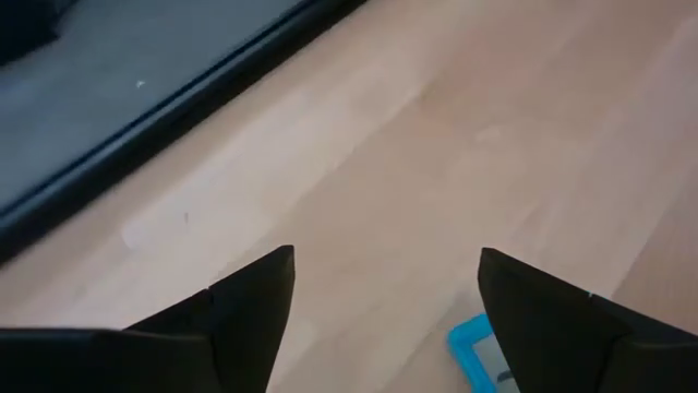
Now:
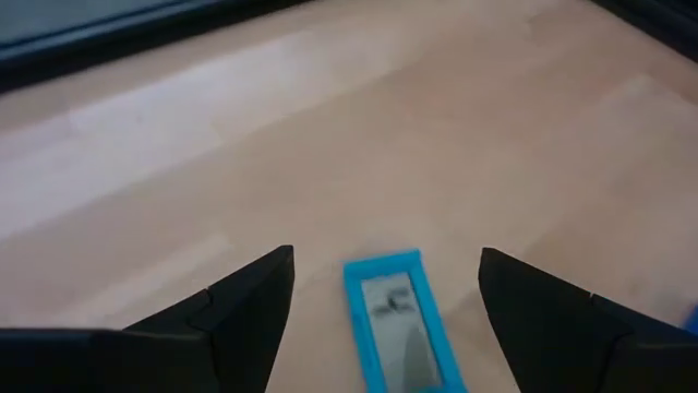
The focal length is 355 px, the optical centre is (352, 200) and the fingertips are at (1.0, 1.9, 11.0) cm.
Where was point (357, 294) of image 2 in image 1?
[472, 362]
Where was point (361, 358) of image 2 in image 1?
out of view
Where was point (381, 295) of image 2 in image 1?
[500, 359]
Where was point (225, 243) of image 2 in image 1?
[316, 333]
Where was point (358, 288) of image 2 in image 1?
[471, 356]
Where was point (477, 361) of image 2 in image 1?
out of view
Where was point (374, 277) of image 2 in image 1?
[483, 338]
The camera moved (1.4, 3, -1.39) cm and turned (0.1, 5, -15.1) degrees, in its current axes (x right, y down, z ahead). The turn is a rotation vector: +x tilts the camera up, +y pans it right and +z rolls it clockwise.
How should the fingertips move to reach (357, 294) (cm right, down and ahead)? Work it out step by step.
Same point in image 1: (472, 362)
Lens distortion: small
With the camera's turn undone = (472, 362) rotated by (-0.1, -5, 15.1) degrees = (394, 381)
Parallax in y = 381 − 294 = 87 px
Pixels from centre = 381 − 200 = 181 px
Depth = (focal length × move down − pixels from centre × move ahead) ÷ parallax = (355 × 3 − 181 × (-1.39)) ÷ 87 = (1065 − (-251.59)) ÷ 87 = 1316.59 ÷ 87 = 15.1 cm
Right of the camera = (x − centre x) × depth ÷ focal length = (357 − 352) × 15.1 ÷ 355 = 0.2 cm
Down from the camera = (y − centre y) × depth ÷ focal length = (294 − 200) × 15.1 ÷ 355 = 4.0 cm
Offset = (right, down, depth) − fingertips = (0.2, 4.0, 15.1) − (1.0, 1.9, 11.0) = (-0.8, 2.1, 4.1) cm
If I closed now, would that point be between the fingertips? no
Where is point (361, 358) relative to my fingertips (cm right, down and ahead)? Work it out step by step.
Same point in image 1: out of view, so can't triangulate
Depth by eye ≈ 14.0 cm
Right of the camera = (x − centre x) × depth ÷ focal length = (361 − 352) × 14.0 ÷ 355 = 0.4 cm
Down from the camera = (y − centre y) × depth ÷ focal length = (358 − 200) × 14.0 ÷ 355 = 6.2 cm
Offset = (right, down, depth) − fingertips = (0.4, 6.2, 14.0) − (1.0, 1.9, 11.0) = (-0.6, 4.3, 3.0) cm
If I closed now, would that point be between the fingertips? no
